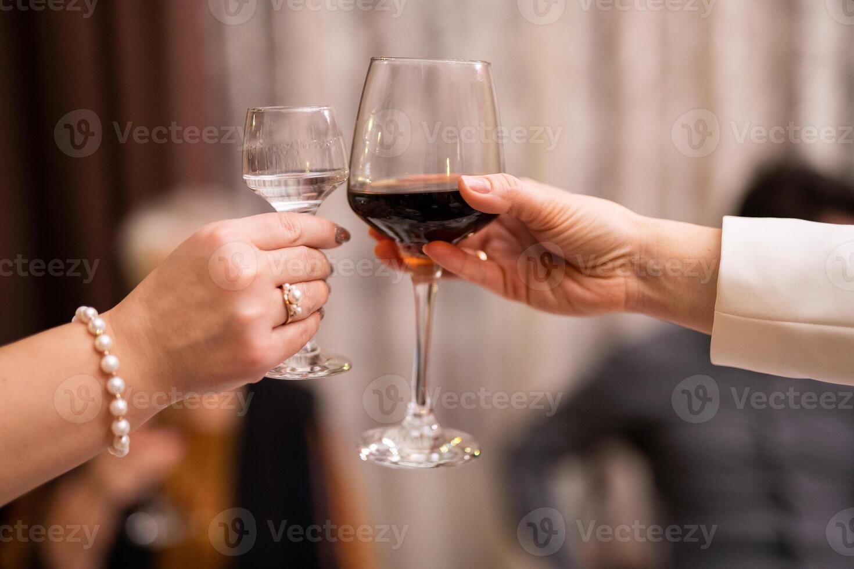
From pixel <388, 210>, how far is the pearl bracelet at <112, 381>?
~16.4 centimetres
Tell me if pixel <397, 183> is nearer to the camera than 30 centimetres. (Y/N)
N
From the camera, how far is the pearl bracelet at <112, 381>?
~52.8 centimetres
